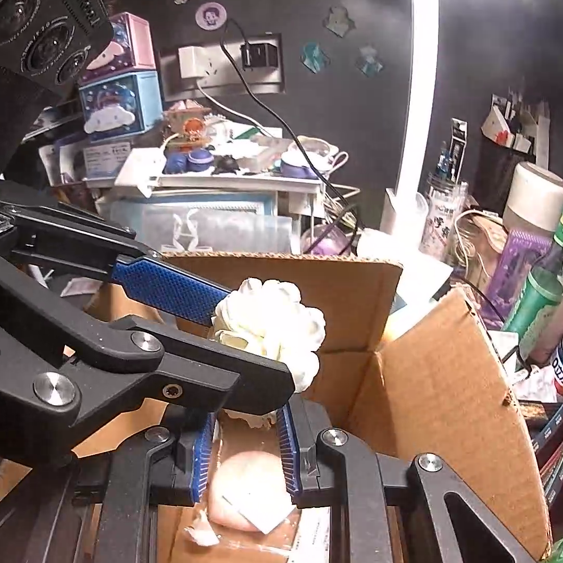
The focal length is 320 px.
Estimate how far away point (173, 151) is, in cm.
38.1
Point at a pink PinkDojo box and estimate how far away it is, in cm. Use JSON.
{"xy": [129, 50], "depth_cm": 30.4}
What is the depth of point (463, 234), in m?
0.373
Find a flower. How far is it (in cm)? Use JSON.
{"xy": [265, 320], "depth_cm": 10.6}
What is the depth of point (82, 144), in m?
0.438
